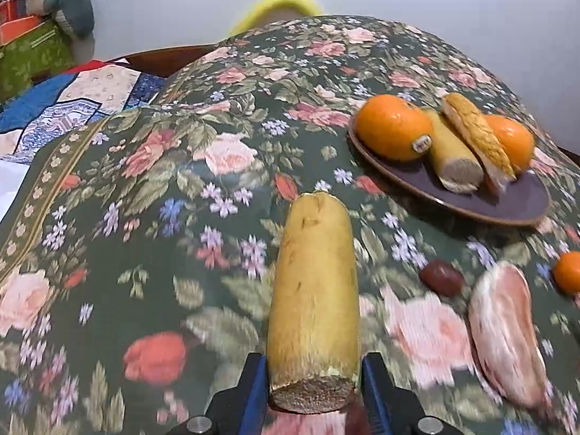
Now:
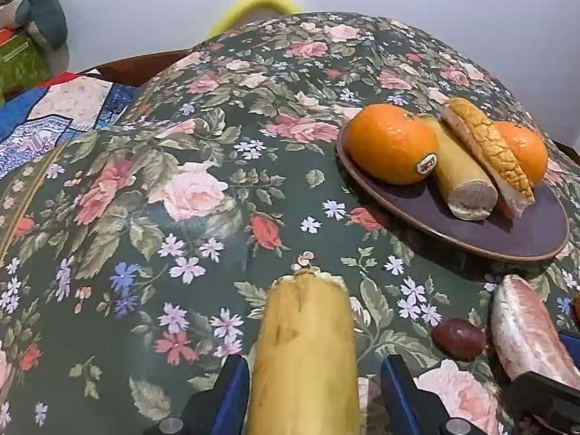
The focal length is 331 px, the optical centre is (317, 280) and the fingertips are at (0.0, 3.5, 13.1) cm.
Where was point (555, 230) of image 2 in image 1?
[536, 205]
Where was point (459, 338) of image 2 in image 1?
[441, 276]
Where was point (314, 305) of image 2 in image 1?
[329, 211]
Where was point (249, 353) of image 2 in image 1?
[270, 265]
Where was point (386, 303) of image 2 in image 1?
[382, 246]
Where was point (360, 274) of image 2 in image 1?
[361, 223]
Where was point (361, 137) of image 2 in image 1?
[366, 119]
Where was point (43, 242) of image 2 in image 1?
[89, 194]
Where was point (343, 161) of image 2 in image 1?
[353, 140]
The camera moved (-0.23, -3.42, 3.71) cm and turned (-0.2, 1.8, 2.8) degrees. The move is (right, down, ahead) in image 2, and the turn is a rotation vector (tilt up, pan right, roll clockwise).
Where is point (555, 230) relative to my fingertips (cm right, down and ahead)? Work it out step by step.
Match in image 1: (536, 205)
Lens distortion: too large to triangulate
Estimated depth ~ 20.0 cm
Right of the camera ~ 18.0 cm
Down from the camera ~ -3.7 cm
From the fingertips = (right, down, depth) - fingertips = (18.0, -3.7, 20.0) - (0.0, 3.5, 13.1) = (18.0, -7.2, 6.9) cm
Is that point where the fingertips would close? no
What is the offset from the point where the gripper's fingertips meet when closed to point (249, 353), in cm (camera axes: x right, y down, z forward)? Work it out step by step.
Match in image 1: (270, 265)
Lens distortion: small
With the camera's turn undone = (270, 265) rotated by (0.2, -1.8, -2.8) degrees = (259, 266)
Shift in y = 266 - 353 = -87 px
Pixels from centre = 266 - 280 = -14 px
Depth = (focal length * move down - pixels from centre * move ahead) / shift = (331 * (-3.42) - (-14) * 3.71) / (-87) = (-1132.02 - (-51.94)) / (-87) = -1080.08 / (-87) = 12.4 cm
Right of the camera = (x - centre x) * depth / focal length = (249 - 317) * 12.4 / 331 = -2.5 cm
Down from the camera = (y - centre y) * depth / focal length = (353 - 280) * 12.4 / 331 = 2.7 cm
From the fingertips = (right, down, depth) - fingertips = (-2.5, 2.7, 12.4) - (0.0, 3.5, 13.1) = (-2.5, -0.8, -0.7) cm
Is that point where the fingertips would close? maybe
